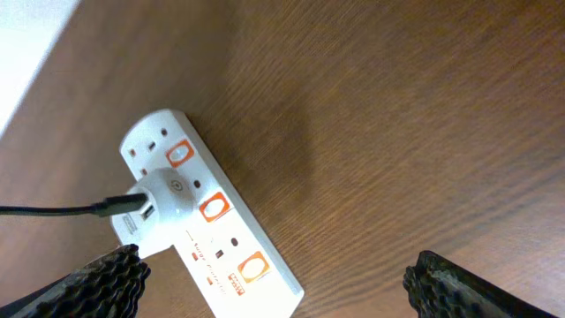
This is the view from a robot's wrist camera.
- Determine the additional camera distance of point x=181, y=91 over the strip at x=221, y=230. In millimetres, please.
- Subtracting the depth of the strip at x=221, y=230 from that of point x=181, y=91 gives 50 mm.
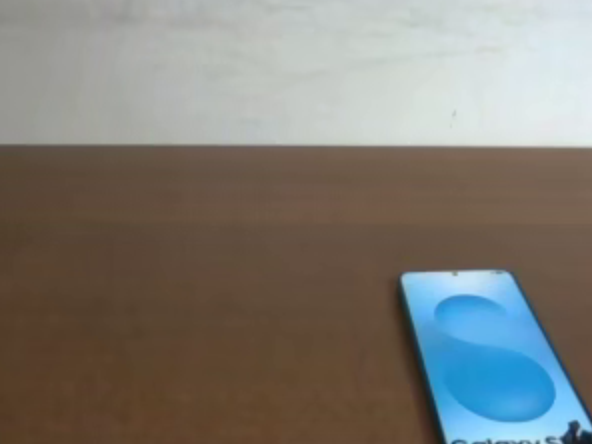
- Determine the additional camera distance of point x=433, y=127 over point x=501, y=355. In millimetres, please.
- Subtracting the depth of point x=501, y=355 from that of point x=433, y=127 gives 266 mm.
